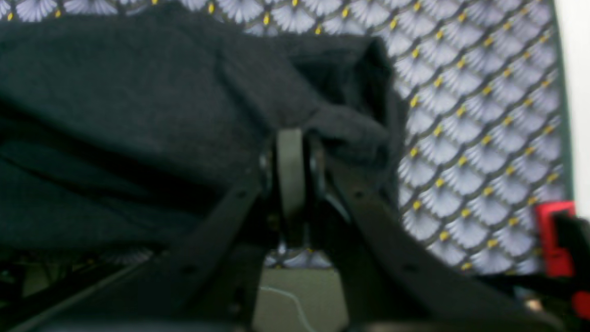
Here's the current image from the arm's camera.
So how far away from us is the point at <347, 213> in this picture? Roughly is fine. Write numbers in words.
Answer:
three inches
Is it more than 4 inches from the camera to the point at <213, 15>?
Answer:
yes
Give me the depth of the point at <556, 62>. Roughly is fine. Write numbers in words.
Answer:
nine inches
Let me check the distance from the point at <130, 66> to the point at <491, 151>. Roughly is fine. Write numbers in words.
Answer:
ten inches
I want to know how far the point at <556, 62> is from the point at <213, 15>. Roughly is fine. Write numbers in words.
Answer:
eleven inches
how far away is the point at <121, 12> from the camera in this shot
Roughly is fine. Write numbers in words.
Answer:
seven inches
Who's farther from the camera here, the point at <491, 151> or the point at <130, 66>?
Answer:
the point at <491, 151>
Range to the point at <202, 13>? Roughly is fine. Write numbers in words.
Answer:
seven inches
